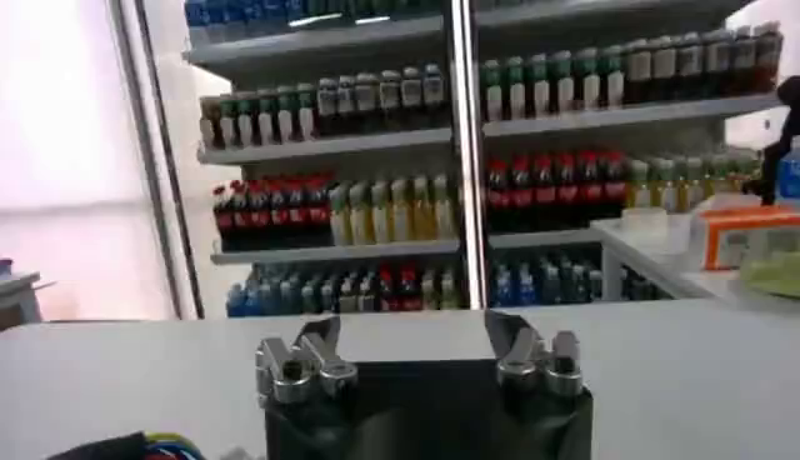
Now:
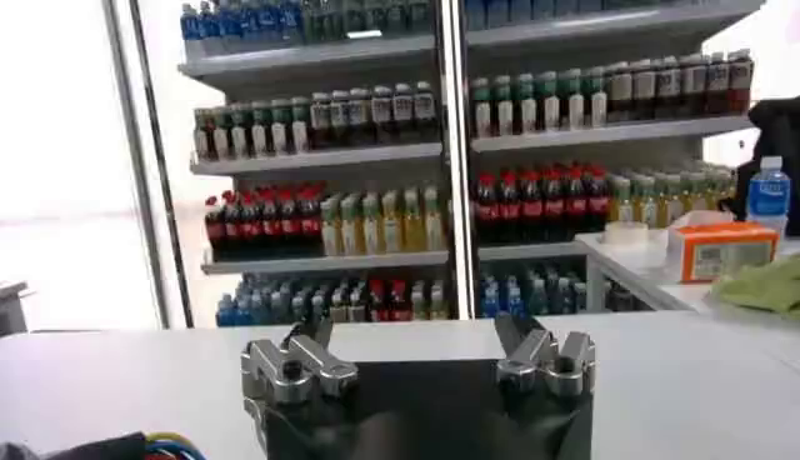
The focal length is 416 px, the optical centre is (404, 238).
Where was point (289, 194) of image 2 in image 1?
[297, 183]
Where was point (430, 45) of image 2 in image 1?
[439, 27]
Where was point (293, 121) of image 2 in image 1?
[299, 108]
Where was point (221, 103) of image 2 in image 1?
[228, 91]
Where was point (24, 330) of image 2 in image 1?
[37, 321]
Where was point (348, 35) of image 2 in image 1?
[355, 20]
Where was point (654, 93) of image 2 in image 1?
[674, 72]
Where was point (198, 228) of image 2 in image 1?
[206, 218]
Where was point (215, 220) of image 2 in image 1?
[223, 210]
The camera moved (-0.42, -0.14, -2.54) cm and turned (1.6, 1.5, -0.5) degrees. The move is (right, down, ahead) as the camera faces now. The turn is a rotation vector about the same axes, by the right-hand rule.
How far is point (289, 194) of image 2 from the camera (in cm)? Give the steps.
Same point in image 1: (297, 183)
Lens distortion: small
Corrected for the turn = (297, 183) rotated by (-1.6, -1.5, 0.5) degrees = (286, 193)
Shift in x = 286 - 289 = -3 px, too small to triangulate
Estimated depth ≈ 150.6 cm
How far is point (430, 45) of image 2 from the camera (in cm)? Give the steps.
Same point in image 1: (439, 27)
Lens distortion: small
Corrected for the turn = (439, 27) rotated by (-1.6, -1.5, 0.5) degrees = (429, 42)
Shift in y = 42 - 45 = -3 px, too small to triangulate
Estimated depth ≈ 134.7 cm
